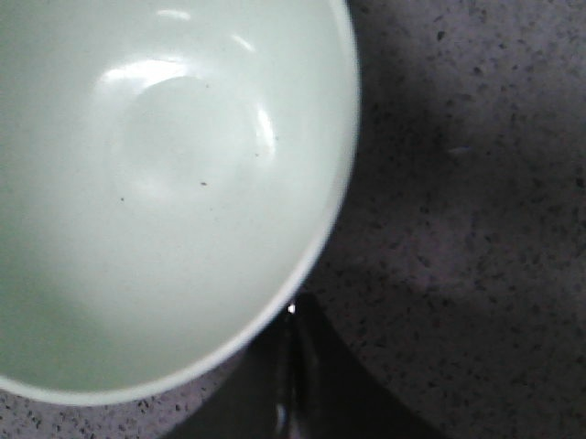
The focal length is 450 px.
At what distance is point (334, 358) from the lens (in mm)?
83

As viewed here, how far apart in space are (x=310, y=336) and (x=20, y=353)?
7.8cm

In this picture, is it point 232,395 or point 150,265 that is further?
point 150,265

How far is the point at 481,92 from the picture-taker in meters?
0.141

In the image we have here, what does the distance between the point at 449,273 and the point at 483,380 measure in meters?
0.033

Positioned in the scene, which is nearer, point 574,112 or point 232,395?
point 232,395

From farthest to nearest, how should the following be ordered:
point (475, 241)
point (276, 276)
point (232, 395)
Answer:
point (475, 241), point (276, 276), point (232, 395)

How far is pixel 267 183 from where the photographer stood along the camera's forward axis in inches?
5.74

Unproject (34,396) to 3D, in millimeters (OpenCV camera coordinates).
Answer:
(-60, 44, 107)

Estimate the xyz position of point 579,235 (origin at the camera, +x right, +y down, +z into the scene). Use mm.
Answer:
(84, 8, 133)

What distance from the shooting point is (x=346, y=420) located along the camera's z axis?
64 mm

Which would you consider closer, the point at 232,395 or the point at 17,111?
the point at 232,395

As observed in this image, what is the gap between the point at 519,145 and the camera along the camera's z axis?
0.452 ft

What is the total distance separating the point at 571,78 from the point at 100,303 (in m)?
0.157

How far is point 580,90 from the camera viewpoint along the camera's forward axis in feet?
0.445

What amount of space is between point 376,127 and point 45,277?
11.4cm

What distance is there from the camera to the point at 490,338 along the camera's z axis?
0.445 feet

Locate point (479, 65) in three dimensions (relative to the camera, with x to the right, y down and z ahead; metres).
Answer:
(0.059, -0.045, 0.142)

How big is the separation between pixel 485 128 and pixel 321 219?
0.074 metres

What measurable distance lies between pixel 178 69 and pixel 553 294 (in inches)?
5.43

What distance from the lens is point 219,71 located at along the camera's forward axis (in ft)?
0.496

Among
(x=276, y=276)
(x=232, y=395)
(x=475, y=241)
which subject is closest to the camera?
(x=232, y=395)

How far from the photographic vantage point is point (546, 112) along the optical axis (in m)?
0.137
